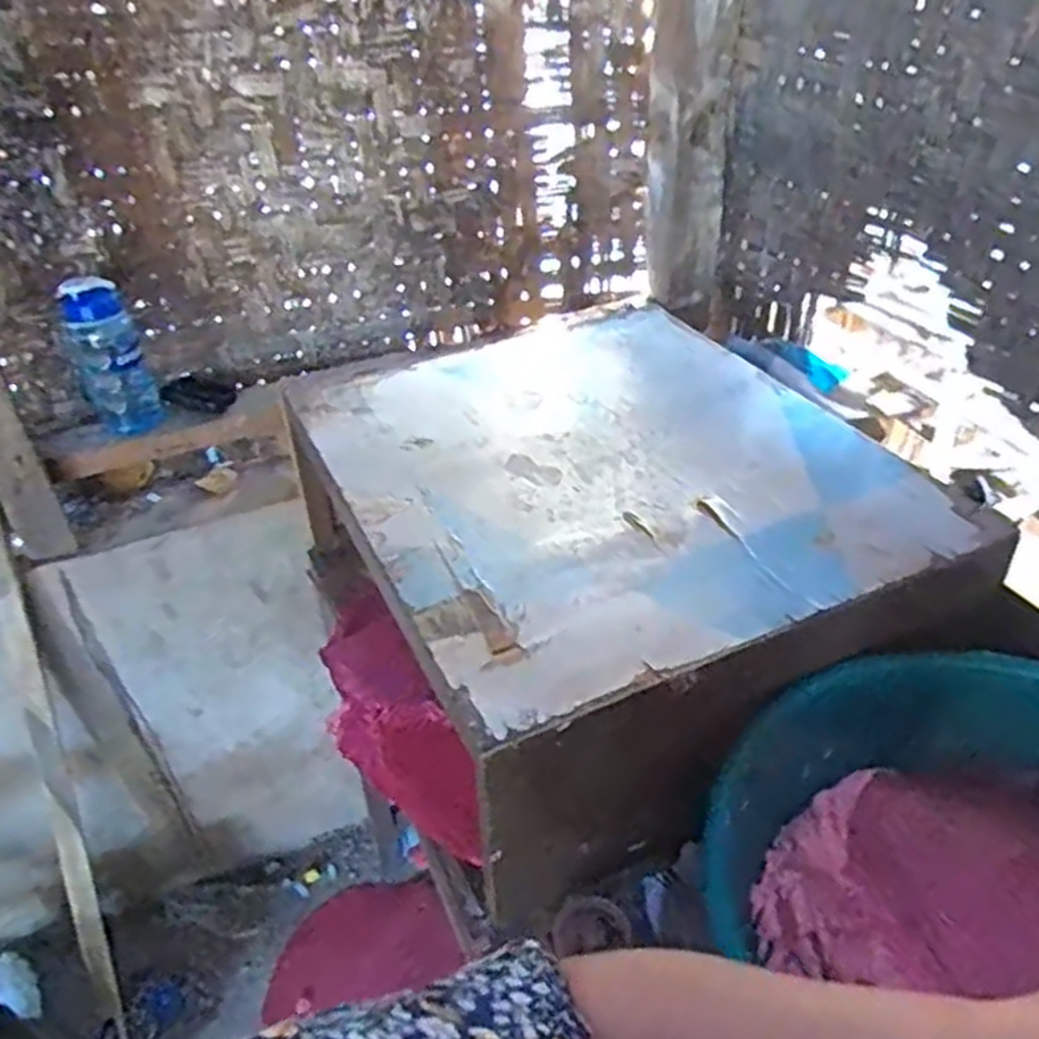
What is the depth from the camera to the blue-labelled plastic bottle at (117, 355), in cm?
109.1
